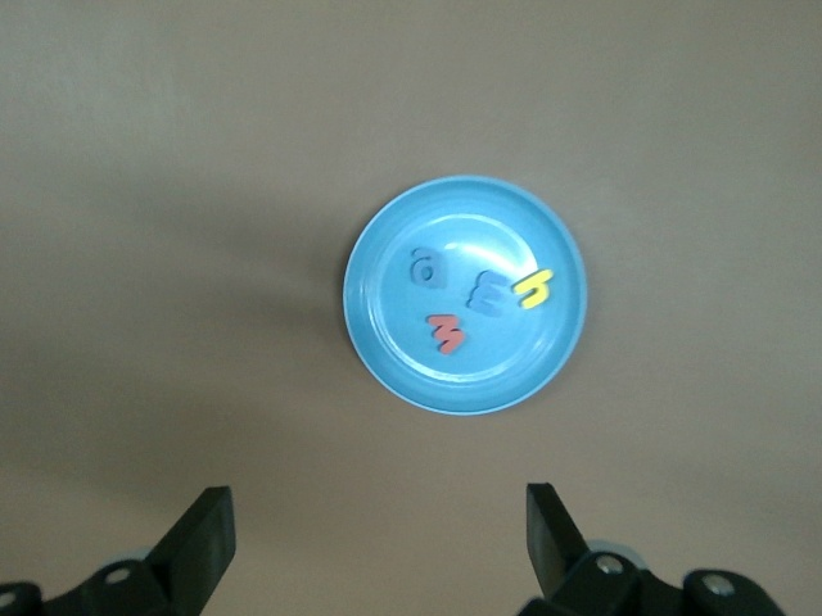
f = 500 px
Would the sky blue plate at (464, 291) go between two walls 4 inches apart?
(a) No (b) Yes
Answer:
a
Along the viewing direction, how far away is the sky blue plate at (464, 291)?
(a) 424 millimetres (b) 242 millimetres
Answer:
a
